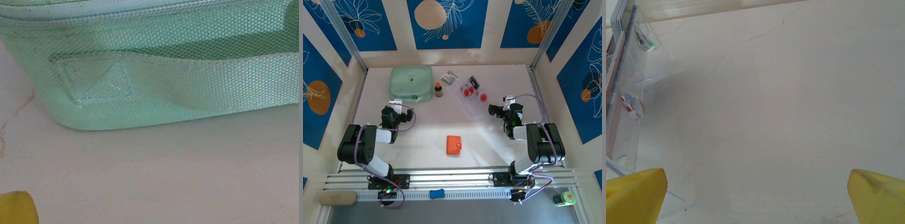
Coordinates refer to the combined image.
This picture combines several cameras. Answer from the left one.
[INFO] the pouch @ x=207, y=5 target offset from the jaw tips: 0.1 cm to the right, 4.3 cm up, 5.8 cm forward
